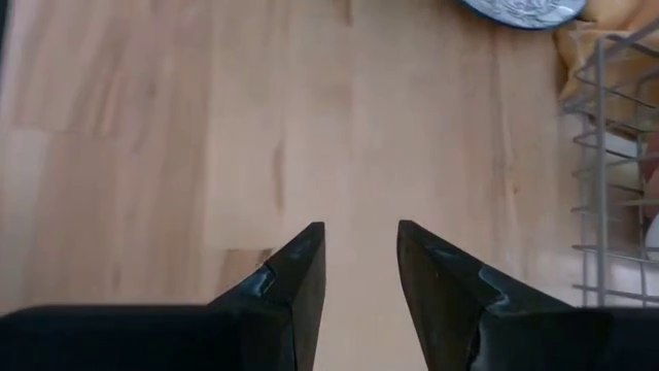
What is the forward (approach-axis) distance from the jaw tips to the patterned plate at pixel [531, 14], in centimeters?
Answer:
approximately 20.8 centimeters
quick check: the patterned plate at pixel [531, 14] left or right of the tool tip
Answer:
right
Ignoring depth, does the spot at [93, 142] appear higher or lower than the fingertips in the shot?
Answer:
higher
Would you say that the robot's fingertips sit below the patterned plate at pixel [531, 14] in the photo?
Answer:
yes
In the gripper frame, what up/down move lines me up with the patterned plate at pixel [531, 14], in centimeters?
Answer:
9.1 centimeters up
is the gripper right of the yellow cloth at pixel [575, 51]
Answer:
no
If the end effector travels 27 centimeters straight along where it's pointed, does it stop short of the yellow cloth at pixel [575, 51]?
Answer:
no
